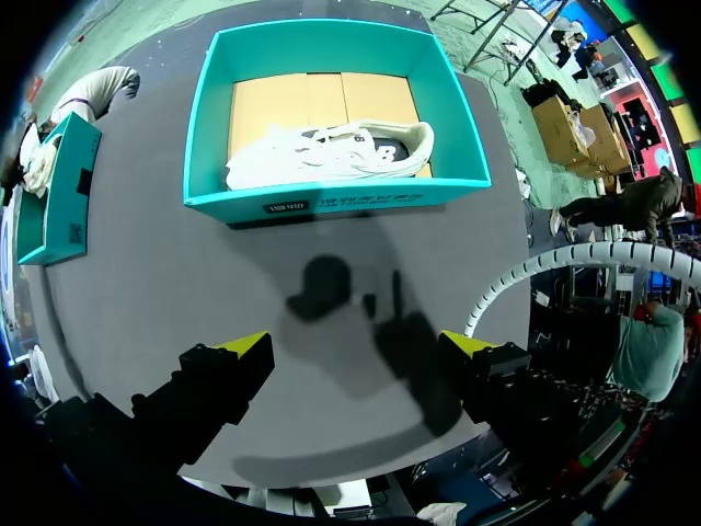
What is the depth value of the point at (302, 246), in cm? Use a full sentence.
Seen from the camera, the point at (302, 246) lies at a depth of 34.8 cm.
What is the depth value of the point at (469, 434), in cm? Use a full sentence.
Seen from the camera, the point at (469, 434) lies at a depth of 41.1 cm.
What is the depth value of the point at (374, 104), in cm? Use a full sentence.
Seen from the camera, the point at (374, 104) lies at a depth of 36.9 cm.
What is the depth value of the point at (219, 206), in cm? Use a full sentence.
Seen from the camera, the point at (219, 206) lies at a depth of 21.6 cm.
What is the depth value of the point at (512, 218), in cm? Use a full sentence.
Seen from the camera, the point at (512, 218) lies at a depth of 44.2 cm.
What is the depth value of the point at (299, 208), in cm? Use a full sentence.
Seen from the camera, the point at (299, 208) lies at a depth of 29.4 cm.
